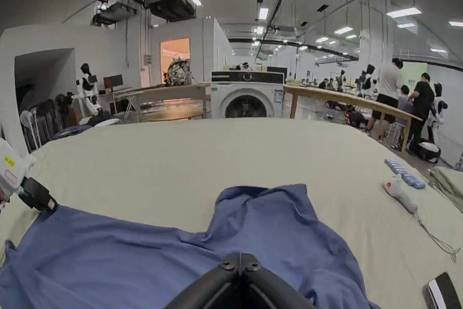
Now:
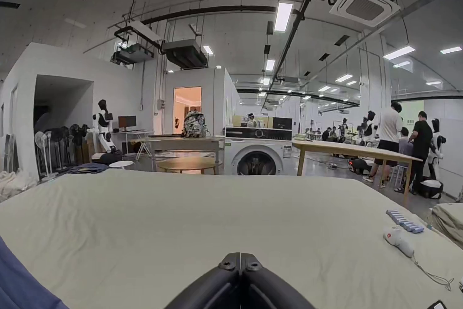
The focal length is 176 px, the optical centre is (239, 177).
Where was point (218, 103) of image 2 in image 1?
[208, 53]
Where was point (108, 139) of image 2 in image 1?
[94, 102]
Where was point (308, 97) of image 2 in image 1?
[305, 48]
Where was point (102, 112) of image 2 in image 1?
[86, 76]
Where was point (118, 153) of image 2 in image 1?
[106, 114]
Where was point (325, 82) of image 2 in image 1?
[323, 33]
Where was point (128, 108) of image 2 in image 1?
[113, 68]
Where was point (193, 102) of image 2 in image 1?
[181, 54]
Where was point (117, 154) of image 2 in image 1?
[105, 115]
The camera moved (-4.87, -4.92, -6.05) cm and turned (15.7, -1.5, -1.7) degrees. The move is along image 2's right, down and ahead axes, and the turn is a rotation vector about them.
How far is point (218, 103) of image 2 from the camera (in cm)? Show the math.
Match in image 1: (208, 53)
Lens distortion: too large to triangulate
Estimated depth ≈ 605.2 cm
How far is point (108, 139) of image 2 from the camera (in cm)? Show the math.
Match in image 1: (94, 102)
Lens distortion: too large to triangulate
Estimated depth ≈ 313.3 cm
